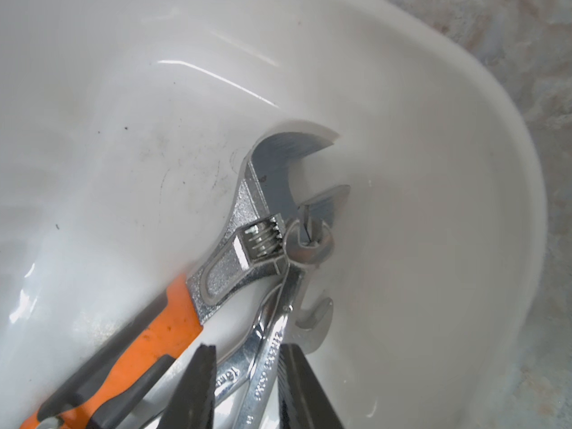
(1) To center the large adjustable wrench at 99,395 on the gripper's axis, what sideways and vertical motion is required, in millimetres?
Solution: It's 62 millimetres to the left and 40 millimetres down in the gripper's frame.
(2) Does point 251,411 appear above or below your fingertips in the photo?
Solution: Point 251,411 appears below the fingertips in the photo.
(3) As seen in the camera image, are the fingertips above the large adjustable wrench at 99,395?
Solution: Yes.
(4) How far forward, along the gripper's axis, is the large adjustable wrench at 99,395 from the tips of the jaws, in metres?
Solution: Looks like 0.010 metres.
